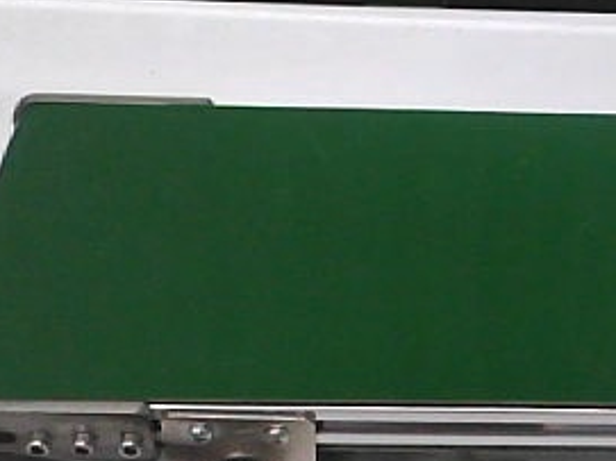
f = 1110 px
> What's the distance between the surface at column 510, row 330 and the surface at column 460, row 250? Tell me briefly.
About 4.1 cm.
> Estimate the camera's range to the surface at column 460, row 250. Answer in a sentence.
It's about 39.7 cm away.
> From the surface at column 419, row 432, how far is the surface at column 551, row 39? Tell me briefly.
Just about 31.4 cm.
